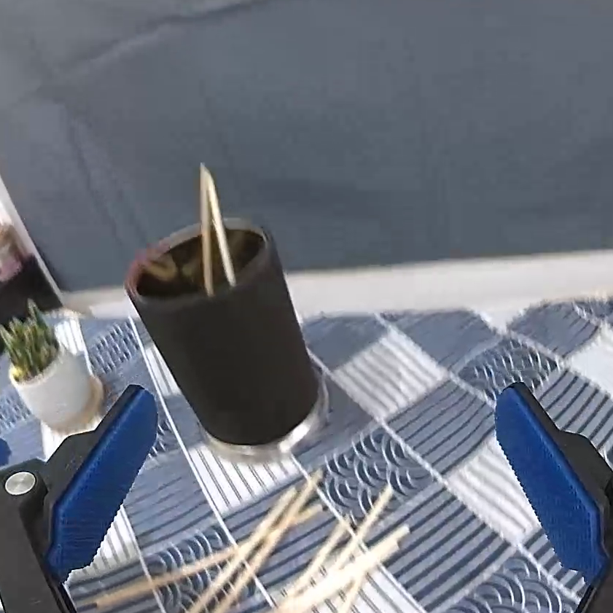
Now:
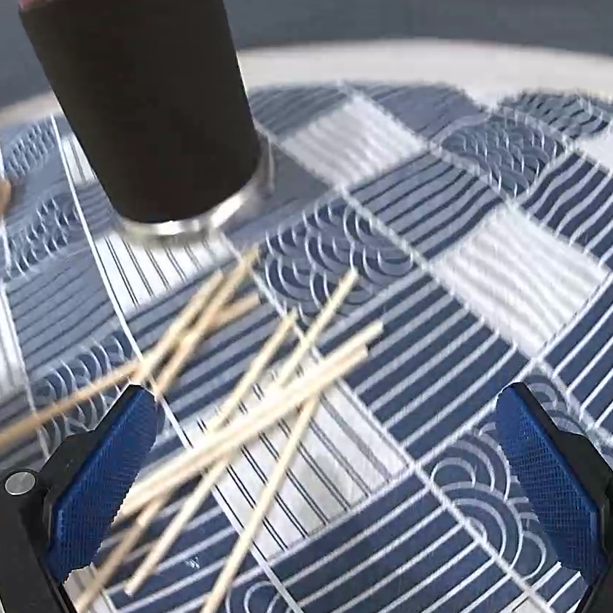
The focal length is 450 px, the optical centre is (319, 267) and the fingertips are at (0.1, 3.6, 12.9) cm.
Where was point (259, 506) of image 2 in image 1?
out of view
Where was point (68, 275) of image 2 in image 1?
[168, 477]
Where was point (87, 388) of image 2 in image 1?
[194, 564]
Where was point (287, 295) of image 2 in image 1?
[342, 505]
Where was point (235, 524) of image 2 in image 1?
out of view
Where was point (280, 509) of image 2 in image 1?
out of view
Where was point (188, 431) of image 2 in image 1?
[274, 597]
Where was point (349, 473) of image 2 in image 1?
out of view
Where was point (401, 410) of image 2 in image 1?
[421, 581]
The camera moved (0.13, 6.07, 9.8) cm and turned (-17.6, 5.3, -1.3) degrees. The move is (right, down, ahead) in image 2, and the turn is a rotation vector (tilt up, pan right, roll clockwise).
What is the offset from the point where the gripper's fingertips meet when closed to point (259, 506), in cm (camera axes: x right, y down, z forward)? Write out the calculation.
In image 1: out of view, so can't triangulate
Estimated depth: about 16.7 cm
Right of the camera: about -2.5 cm
Down from the camera: about 10.0 cm
From the fingertips = (right, down, depth) - fingertips = (-2.5, 10.0, 16.7) - (0.1, 3.6, 12.9) = (-2.6, 6.4, 3.8) cm
Between the fingers? no
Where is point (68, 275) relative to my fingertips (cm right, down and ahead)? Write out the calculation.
In image 1: (168, 477)
Lens distortion: too large to triangulate
Estimated depth: about 25.9 cm
Right of the camera: about -16.3 cm
Down from the camera: about 0.5 cm
From the fingertips = (right, down, depth) - fingertips = (-16.3, 0.5, 25.9) - (0.1, 3.6, 12.9) = (-16.4, -3.1, 13.0) cm
Between the fingers? no
